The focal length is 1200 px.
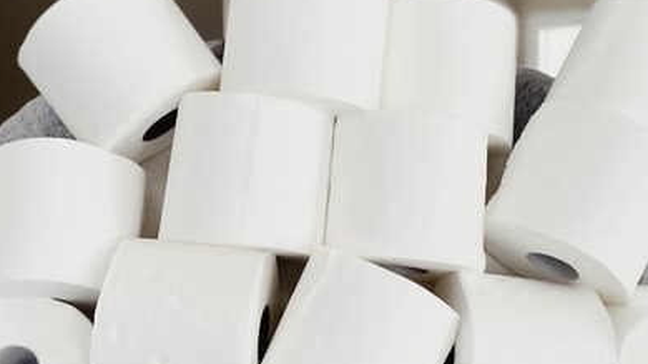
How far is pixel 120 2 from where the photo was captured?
82 cm

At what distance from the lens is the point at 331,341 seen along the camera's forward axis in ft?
2.30

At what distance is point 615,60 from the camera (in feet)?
2.56

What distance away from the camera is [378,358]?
0.70 meters

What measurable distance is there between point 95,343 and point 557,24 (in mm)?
2469

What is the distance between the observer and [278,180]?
736mm

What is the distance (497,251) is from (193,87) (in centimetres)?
23

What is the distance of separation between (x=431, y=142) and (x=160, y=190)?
0.24 metres

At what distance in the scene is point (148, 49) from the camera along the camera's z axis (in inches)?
31.8

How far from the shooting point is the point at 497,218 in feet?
2.50

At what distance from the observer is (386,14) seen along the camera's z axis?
80 cm

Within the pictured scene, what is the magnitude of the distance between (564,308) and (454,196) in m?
0.10

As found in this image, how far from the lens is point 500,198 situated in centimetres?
77

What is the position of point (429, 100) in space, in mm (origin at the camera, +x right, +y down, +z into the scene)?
(68, -53, 783)

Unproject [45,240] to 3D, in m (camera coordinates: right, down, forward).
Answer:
(-0.18, 0.04, 0.76)

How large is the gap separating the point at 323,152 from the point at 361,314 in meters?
0.12

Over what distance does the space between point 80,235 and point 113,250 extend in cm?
3

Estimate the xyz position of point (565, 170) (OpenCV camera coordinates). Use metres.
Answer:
(0.15, -0.01, 0.75)
